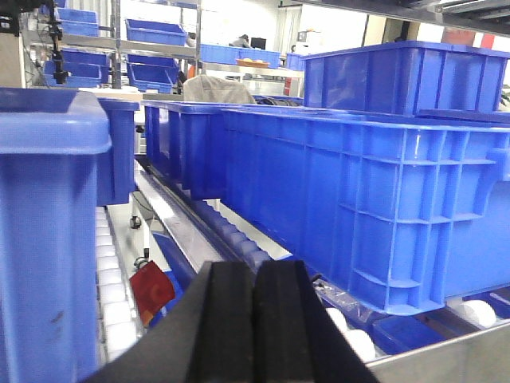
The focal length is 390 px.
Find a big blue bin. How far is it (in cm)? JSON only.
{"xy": [115, 171], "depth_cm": 63.7}
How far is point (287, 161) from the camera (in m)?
0.475
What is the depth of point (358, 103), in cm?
95.2
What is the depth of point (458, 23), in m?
1.161
